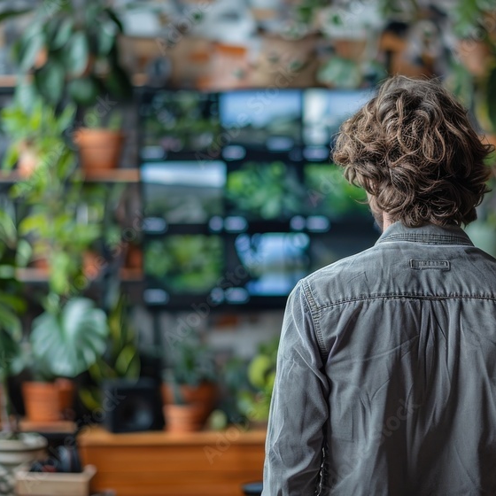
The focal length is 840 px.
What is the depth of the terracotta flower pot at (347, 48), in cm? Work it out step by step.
Edges: (333, 47), (365, 49)
Real span ~ 16.2 cm
Span in pixels = sqrt((365 - 333)**2 + (49 - 47)**2) = 32 px
Depth = focal length * real span / span in pixels = 840 * 16.2 / 32 = 425.2 cm
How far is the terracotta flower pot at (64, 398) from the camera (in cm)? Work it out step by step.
Edges: (63, 377), (71, 419)
Real span ~ 20.2 cm
Span in pixels = sqrt((71 - 63)**2 + (419 - 377)**2) = 43 px
Depth = focal length * real span / span in pixels = 840 * 20.2 / 43 = 394.6 cm
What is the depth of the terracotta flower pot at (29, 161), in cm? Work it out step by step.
Edges: (30, 146), (25, 178)
Real span ~ 15.4 cm
Span in pixels = sqrt((30 - 25)**2 + (178 - 146)**2) = 32 px
Depth = focal length * real span / span in pixels = 840 * 15.4 / 32 = 404.2 cm
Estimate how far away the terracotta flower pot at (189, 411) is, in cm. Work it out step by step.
Edges: (161, 396), (217, 396)
Real span ~ 26.1 cm
Span in pixels = 217 - 161 = 56 px
Depth = focal length * real span / span in pixels = 840 * 26.1 / 56 = 391.5 cm
